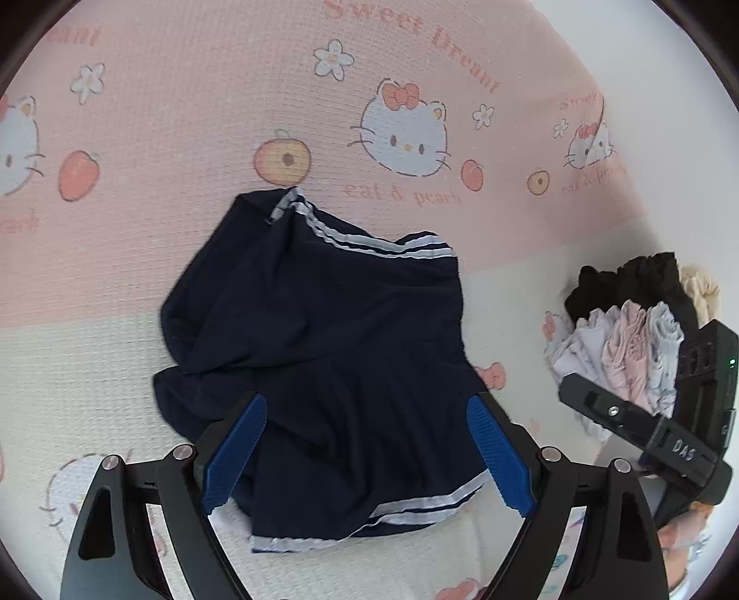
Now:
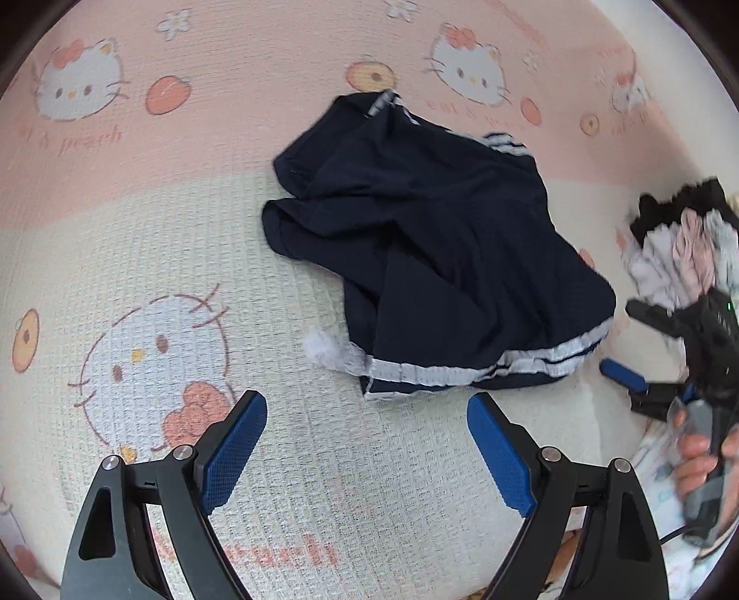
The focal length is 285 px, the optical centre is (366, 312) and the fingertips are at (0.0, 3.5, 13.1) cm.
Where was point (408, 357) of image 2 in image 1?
[279, 531]
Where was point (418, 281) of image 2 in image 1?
[288, 466]
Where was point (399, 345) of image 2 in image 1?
[272, 521]
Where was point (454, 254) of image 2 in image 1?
[331, 420]
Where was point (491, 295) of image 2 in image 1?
[364, 463]
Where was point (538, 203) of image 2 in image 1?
[445, 329]
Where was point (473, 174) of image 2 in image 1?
[372, 307]
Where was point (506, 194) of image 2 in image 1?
[405, 330]
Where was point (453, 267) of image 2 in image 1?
[328, 437]
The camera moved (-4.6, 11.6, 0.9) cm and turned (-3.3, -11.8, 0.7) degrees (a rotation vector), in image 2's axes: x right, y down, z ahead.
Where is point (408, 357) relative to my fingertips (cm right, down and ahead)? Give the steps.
Same point in image 1: (279, 531)
Lens distortion: too large to triangulate
Depth ≈ 14.4 cm
Right of the camera = (x - centre x) × depth / focal length = (408 - 366) × 14.4 / 285 = 2.1 cm
Down from the camera = (y - centre y) × depth / focal length = (357 - 312) × 14.4 / 285 = 2.3 cm
From the fingertips = (right, down, depth) - fingertips = (2.1, 2.3, 14.4) - (0.0, 3.5, 13.1) = (2.1, -1.2, 1.3) cm
Is that point where the fingertips would close? no
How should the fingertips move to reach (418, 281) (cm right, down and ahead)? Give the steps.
Same point in image 1: (288, 466)
Lens distortion: too large to triangulate
Depth ≈ 16.9 cm
Right of the camera = (x - centre x) × depth / focal length = (418 - 366) × 16.9 / 285 = 3.1 cm
Down from the camera = (y - centre y) × depth / focal length = (281 - 312) × 16.9 / 285 = -1.8 cm
From the fingertips = (right, down, depth) - fingertips = (3.1, -1.8, 16.9) - (0.0, 3.5, 13.1) = (3.1, -5.3, 3.8) cm
Is that point where the fingertips would close? no
